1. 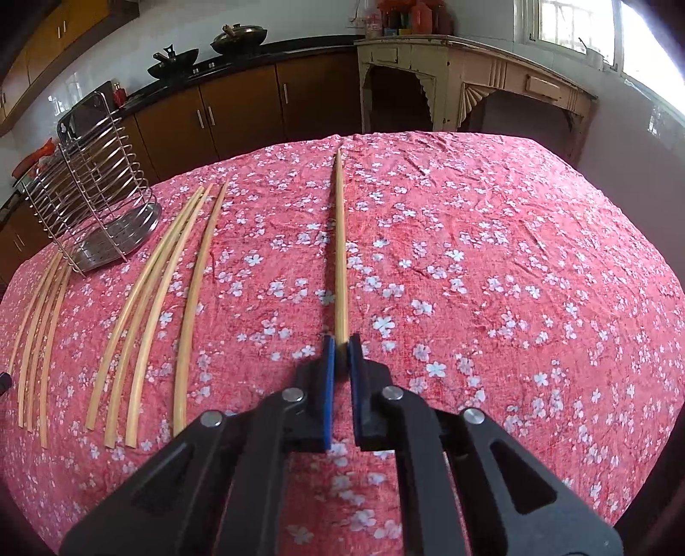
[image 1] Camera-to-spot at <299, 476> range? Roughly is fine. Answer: ~4 in
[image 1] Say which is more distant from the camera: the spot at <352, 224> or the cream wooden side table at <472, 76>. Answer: the cream wooden side table at <472, 76>
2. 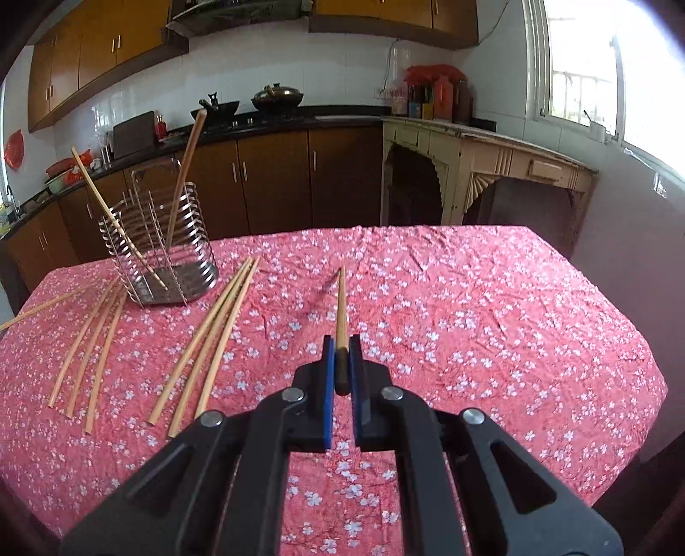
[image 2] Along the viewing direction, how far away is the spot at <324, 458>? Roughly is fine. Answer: ~6 in
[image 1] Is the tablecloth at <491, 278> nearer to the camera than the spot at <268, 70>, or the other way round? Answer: the tablecloth at <491, 278>
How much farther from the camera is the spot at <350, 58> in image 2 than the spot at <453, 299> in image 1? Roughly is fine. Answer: 48 in
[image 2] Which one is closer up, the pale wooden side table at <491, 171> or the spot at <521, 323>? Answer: the spot at <521, 323>
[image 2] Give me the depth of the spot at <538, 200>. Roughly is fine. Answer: ~43 in
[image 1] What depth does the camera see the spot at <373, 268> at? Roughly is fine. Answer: ~7 in
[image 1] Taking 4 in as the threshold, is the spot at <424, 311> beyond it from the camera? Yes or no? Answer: yes
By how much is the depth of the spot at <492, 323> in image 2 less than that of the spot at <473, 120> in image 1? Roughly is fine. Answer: 14 in
